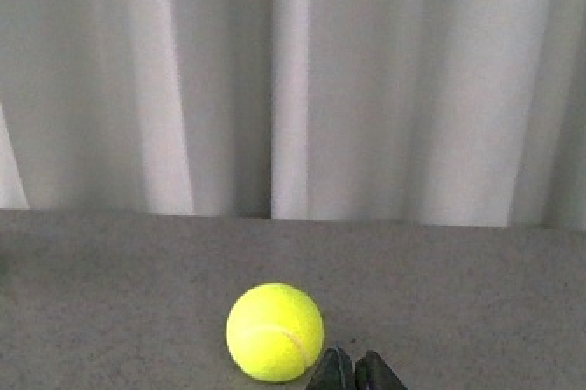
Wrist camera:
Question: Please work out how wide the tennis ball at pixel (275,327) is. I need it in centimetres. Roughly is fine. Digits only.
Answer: 7

